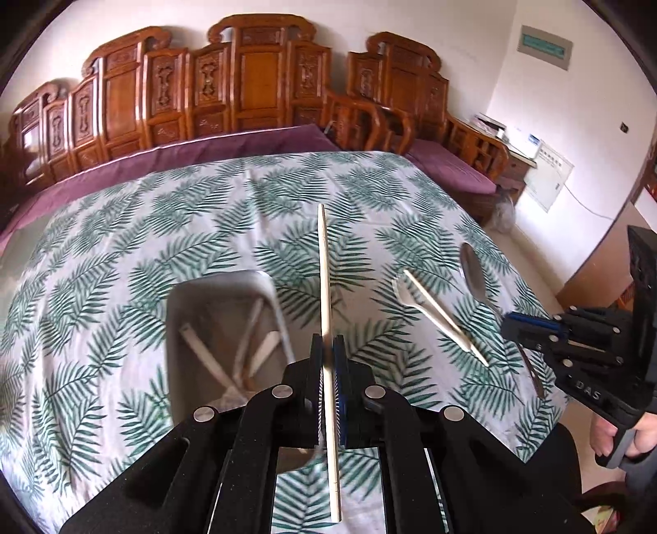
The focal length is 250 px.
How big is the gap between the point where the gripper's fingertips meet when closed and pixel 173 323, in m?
0.197

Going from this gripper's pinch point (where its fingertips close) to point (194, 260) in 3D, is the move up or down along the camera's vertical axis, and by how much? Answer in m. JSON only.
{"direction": "up", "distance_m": 0.064}

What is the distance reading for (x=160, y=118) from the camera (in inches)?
31.83

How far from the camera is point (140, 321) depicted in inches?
10.30

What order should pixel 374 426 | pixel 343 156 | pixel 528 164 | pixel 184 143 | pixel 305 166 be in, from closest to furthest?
pixel 374 426
pixel 305 166
pixel 343 156
pixel 184 143
pixel 528 164

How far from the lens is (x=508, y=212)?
1.430m

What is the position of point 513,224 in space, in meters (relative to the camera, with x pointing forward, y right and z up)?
(1.485, 1.378, 0.416)

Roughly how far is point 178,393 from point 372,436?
0.669 feet

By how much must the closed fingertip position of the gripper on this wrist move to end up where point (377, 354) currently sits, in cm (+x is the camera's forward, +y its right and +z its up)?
(15.9, 5.9, -5.5)

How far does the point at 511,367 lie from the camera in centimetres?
29.3

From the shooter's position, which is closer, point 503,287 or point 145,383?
point 145,383

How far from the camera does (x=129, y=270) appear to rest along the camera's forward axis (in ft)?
1.005

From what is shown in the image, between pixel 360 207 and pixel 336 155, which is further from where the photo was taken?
pixel 336 155

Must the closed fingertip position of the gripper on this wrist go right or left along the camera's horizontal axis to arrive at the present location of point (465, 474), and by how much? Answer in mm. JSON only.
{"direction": "right", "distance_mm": 35}

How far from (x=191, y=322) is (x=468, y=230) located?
0.559m

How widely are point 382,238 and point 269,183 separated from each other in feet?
0.862

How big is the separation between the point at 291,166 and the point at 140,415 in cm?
57.3

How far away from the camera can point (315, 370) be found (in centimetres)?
9.3

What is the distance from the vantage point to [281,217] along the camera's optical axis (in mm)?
427

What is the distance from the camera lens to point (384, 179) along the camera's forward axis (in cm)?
58.7

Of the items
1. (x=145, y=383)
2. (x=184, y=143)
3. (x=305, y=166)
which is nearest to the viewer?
(x=145, y=383)

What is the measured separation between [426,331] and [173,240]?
0.413 meters

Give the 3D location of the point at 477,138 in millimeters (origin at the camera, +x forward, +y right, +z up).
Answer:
(1084, 845, 802)

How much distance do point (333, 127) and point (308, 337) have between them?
1.049 m

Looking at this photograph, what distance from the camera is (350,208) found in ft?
1.552

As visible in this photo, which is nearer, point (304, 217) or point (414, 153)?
point (304, 217)

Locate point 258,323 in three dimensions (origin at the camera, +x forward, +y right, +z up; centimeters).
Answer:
(28.9, -8.2, -5.1)
